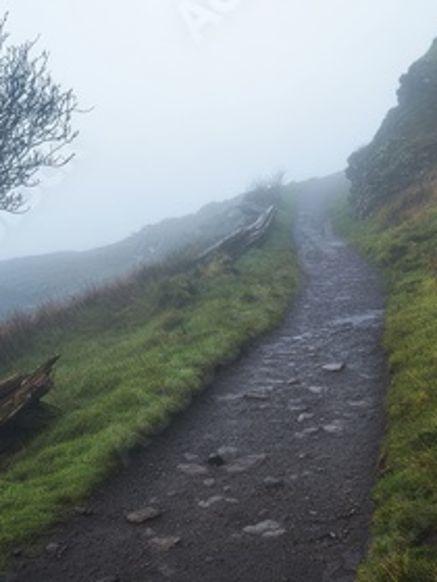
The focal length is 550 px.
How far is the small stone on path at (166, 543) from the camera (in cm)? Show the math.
Opposite edges: (147, 542), (181, 540)
Real span ≈ 34.5 cm
Span in pixels = √((181 − 147)² + (542 − 540)²) = 34 px
Depth = focal length × real span ÷ span in pixels = 550 × 34.5 ÷ 34 = 558.1 cm
